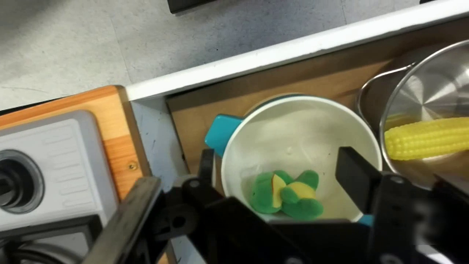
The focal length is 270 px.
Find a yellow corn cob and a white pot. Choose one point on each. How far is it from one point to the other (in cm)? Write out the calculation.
Yellow corn cob: at (428, 139), depth ≈ 22.6 cm
White pot: at (293, 128), depth ≈ 24.5 cm
Difference across the image ≈ 10.9 cm
Depth difference = 24.5 - 22.6 = 1.9 cm
Straight-line distance = sqrt(difference across the image^2 + depth difference^2) = sqrt(10.9^2 + 1.9^2) = 11.1 cm
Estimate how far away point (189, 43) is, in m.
0.75
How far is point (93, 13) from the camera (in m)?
0.78
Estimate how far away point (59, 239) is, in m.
0.19
